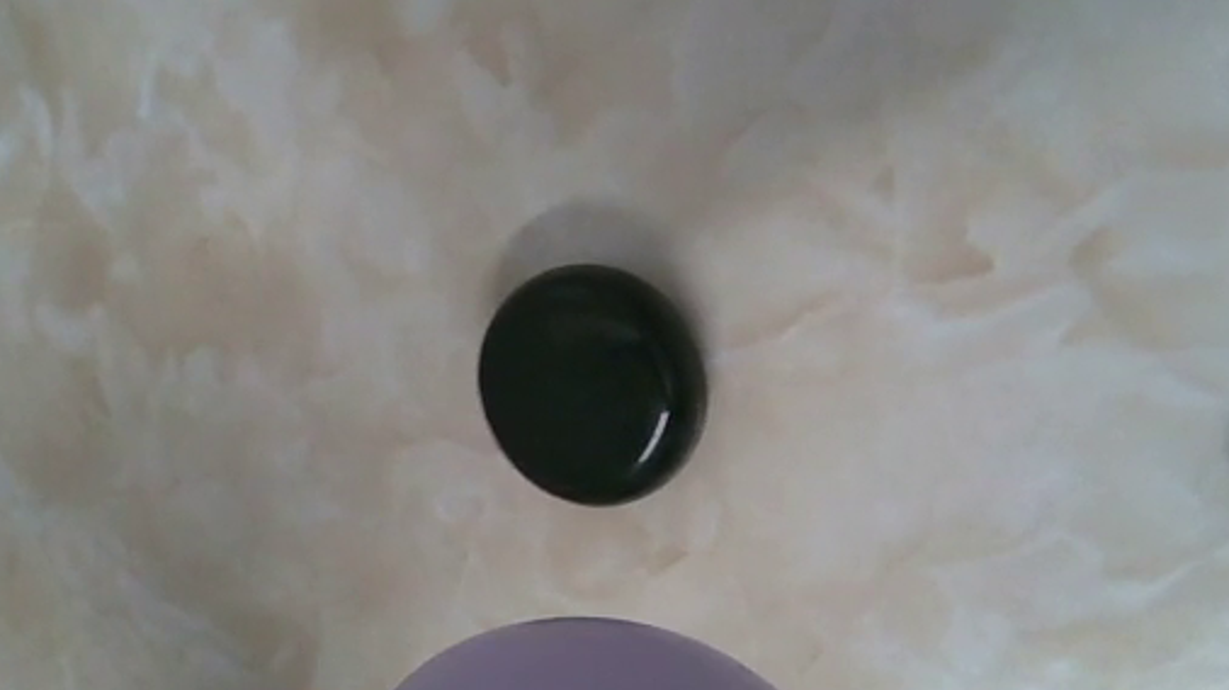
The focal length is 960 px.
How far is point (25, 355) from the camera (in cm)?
30.7
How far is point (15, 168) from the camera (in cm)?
28.4
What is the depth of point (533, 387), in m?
0.19
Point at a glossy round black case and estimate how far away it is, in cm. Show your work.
Pixel: (593, 385)
Edge pixels: (592, 266), (592, 504)
Apparent size = 504 - 266 = 238 px
True size ≈ 4.7 cm
Distance from the camera = focal length · true size / apparent size = 960 · 4.7 / 238 = 19.0 cm
